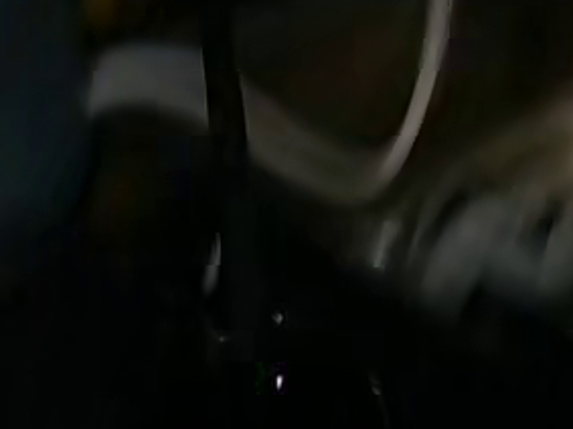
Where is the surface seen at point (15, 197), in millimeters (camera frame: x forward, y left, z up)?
(279, 95, 6)

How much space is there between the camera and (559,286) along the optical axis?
56.5 centimetres

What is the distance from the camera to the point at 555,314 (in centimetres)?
56.4

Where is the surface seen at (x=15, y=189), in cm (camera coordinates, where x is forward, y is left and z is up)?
(27.7, 9.5, 0.9)

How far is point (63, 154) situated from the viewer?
29.0 centimetres

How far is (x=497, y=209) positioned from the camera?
1.867ft

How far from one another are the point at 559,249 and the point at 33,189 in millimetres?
391

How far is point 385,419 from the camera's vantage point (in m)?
0.077

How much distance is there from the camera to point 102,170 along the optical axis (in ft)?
1.045

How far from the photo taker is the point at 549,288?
1.845 ft

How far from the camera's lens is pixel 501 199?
1.883 ft

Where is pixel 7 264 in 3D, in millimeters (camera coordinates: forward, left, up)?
(277, 98, -17)

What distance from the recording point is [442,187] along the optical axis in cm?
62.0
